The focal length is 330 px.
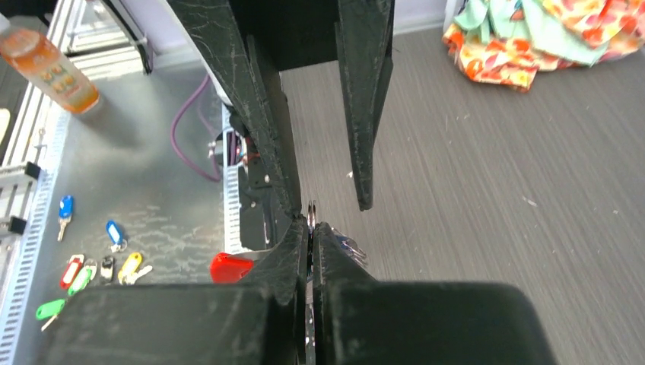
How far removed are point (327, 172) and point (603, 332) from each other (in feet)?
1.49

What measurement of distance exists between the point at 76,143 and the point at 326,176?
0.52m

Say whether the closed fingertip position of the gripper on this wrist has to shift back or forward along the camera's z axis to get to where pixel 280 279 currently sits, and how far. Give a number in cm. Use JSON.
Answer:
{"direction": "back", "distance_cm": 6.8}

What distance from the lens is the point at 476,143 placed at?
0.58m

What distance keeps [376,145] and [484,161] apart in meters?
0.19

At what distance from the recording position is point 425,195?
54.9cm

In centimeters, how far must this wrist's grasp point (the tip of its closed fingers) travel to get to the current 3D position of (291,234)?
2.9

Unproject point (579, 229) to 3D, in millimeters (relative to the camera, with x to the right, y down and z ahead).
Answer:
(402, 66, 500)

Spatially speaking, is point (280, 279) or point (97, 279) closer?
point (280, 279)

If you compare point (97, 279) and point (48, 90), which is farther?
point (48, 90)

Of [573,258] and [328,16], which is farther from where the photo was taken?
[573,258]

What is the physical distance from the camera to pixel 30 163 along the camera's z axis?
0.63 metres

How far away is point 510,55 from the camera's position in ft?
1.98

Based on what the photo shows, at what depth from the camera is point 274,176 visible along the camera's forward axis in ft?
0.43

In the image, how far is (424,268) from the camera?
1.636ft

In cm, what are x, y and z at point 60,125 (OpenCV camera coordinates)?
(-55.1, -13.2, 69.4)

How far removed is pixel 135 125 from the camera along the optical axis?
26.57 inches

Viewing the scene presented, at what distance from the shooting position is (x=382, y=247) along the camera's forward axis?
0.52m

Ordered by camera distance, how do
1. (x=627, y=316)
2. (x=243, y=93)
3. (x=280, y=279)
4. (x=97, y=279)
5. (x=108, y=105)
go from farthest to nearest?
(x=108, y=105) > (x=97, y=279) > (x=627, y=316) > (x=243, y=93) > (x=280, y=279)

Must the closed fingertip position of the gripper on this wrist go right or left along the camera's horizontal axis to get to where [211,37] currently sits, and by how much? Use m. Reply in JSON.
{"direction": "left", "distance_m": 0.033}

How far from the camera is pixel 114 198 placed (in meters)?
0.60

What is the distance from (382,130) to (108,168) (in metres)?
0.53

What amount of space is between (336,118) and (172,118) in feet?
1.11

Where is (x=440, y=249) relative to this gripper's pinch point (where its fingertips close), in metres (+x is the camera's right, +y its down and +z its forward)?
(0.191, 0.079, 0.359)

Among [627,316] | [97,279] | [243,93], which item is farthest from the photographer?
[97,279]

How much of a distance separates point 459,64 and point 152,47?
66.1 centimetres

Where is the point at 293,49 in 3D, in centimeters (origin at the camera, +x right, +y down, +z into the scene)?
(-1.2, -6.5, 15.6)
